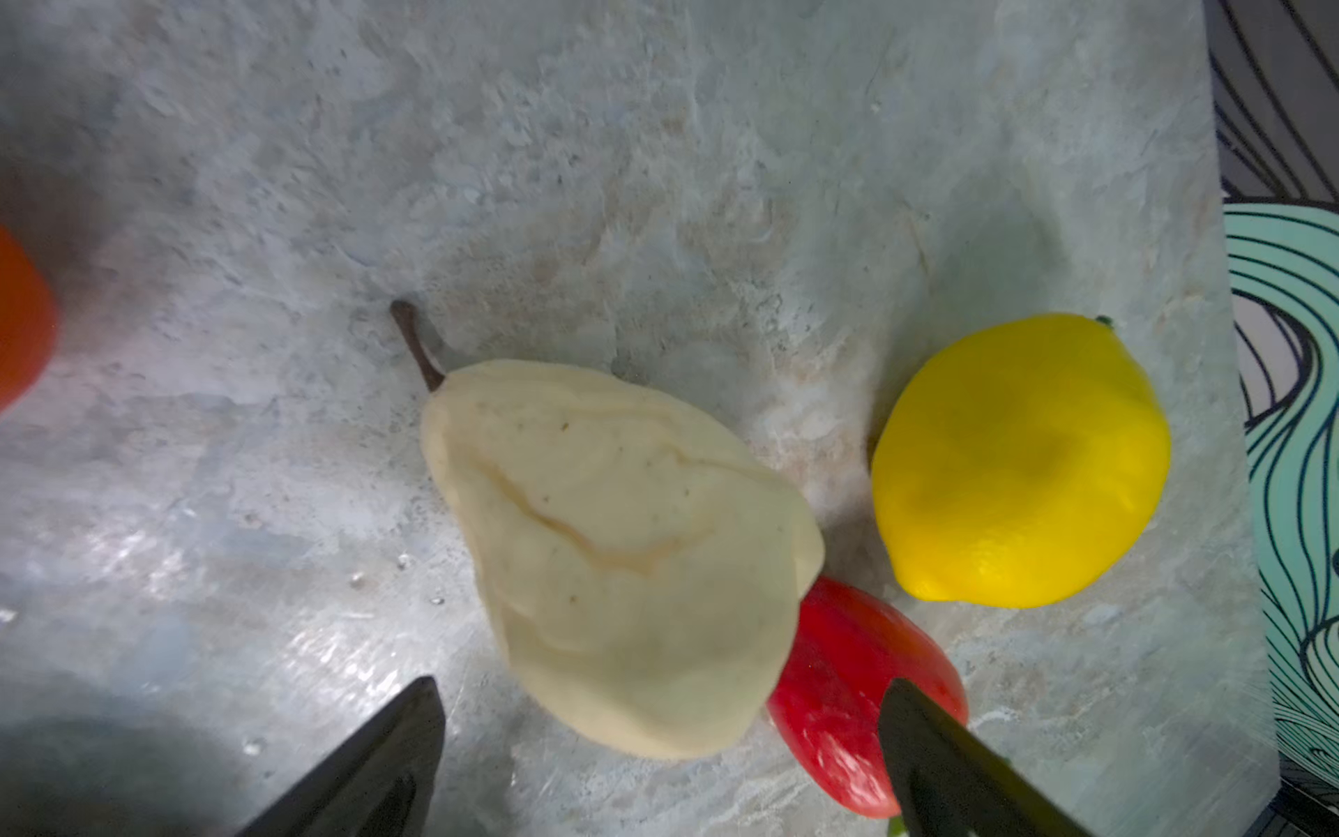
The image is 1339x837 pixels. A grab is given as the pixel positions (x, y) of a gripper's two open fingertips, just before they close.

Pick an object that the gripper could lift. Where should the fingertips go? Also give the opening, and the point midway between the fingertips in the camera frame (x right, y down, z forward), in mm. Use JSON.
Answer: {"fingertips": [[457, 661], [739, 366]], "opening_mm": 79, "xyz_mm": [-12, 16, 95]}

